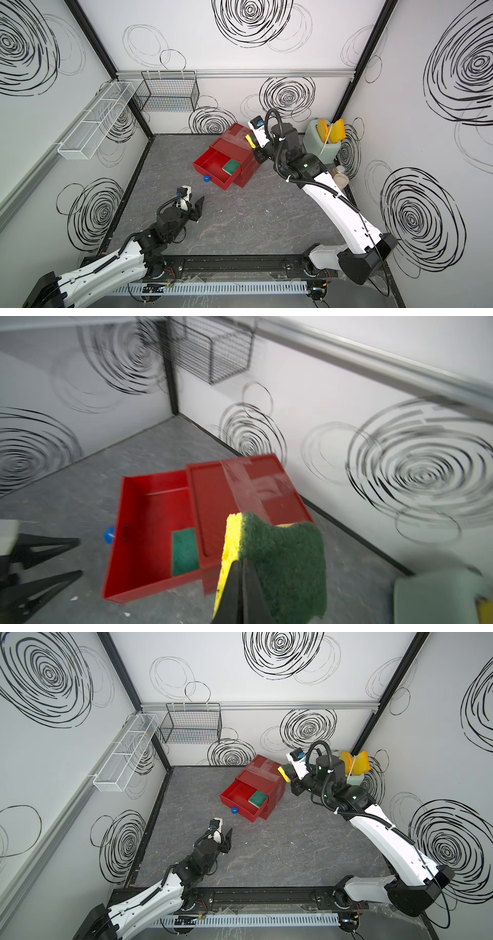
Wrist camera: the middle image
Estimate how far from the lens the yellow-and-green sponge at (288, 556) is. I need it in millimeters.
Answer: ~100 millimeters
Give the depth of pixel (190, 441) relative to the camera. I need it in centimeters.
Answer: ~71.7 centimeters
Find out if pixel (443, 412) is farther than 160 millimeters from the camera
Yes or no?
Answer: yes
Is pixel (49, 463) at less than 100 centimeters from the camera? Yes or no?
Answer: yes
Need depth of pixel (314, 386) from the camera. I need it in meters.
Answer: ~0.456 meters
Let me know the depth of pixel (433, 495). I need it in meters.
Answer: ~0.419 meters
